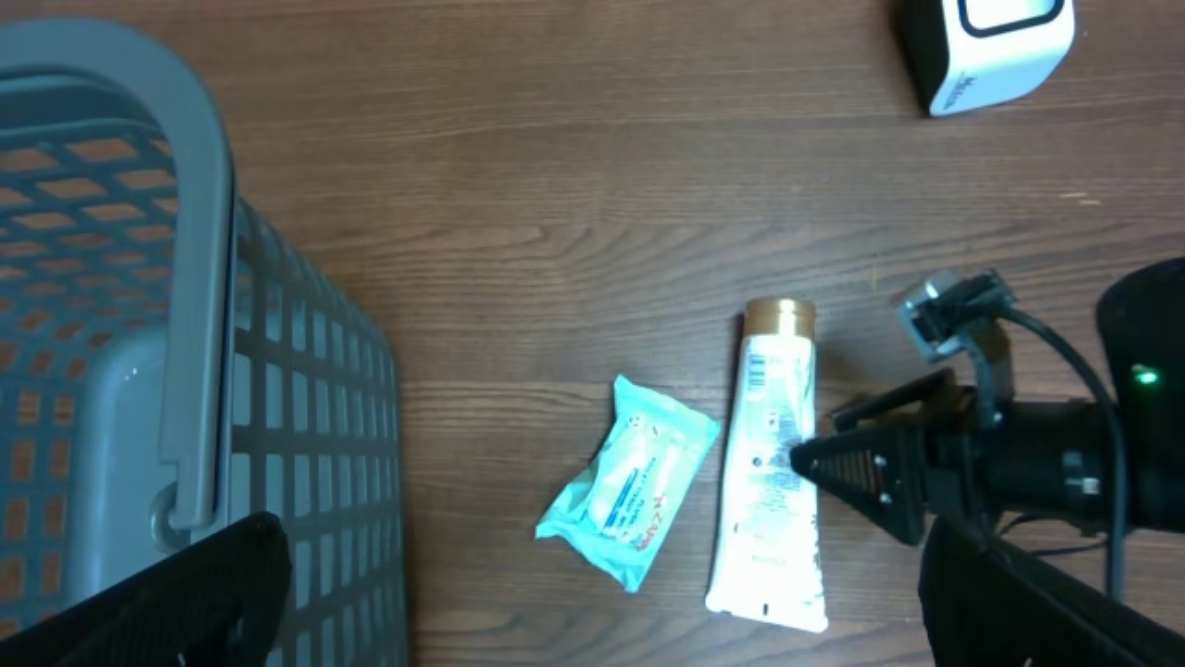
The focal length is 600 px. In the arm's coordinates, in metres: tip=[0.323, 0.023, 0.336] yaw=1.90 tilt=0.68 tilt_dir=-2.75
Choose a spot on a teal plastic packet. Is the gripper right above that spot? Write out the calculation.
Teal plastic packet: at (611, 512)
Spot straight below the gripper: (614, 490)
Error right in the picture ~ -0.002 m
Error up in the picture ~ -0.014 m
Picture right, in the arm's axes = (cos(yaw), sin(yaw)) = (cos(1.90), sin(1.90)) = (-0.323, 0.946)
Picture up, in the arm's axes = (-sin(yaw), cos(yaw)) = (-0.946, -0.323)
Move = error right * picture right + error up * picture up = -0.002 * (-0.323, 0.946) + (-0.014) * (-0.946, -0.323) = (0.014, 0.003) m
Goal = tip + move = (0.323, 0.023) + (0.014, 0.003) = (0.337, 0.026) m
Length of the move = sqrt(0.014**2 + 0.003**2) = 0.014 m
Lined up (within 0.02 m)? 0.014 < 0.02, so yes
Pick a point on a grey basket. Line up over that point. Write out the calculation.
Grey basket: at (199, 410)
Spot straight below the gripper: (614, 490)
Error right in the picture ~ -0.115 m
Error up in the picture ~ 0.026 m
Picture right, in the arm's axes = (cos(yaw), sin(yaw)) = (cos(1.90), sin(1.90)) = (-0.323, 0.946)
Picture up, in the arm's axes = (-sin(yaw), cos(yaw)) = (-0.946, -0.323)
Move = error right * picture right + error up * picture up = -0.115 * (-0.323, 0.946) + 0.026 * (-0.946, -0.323) = (0.013, -0.117) m
Goal = tip + move = (0.323, 0.023) + (0.013, -0.117) = (0.336, -0.094) m
Length of the move = sqrt(0.013**2 + (-0.117)**2) = 0.118 m
Already lined up (within 0.02 m)? 0.118 >= 0.02, so no
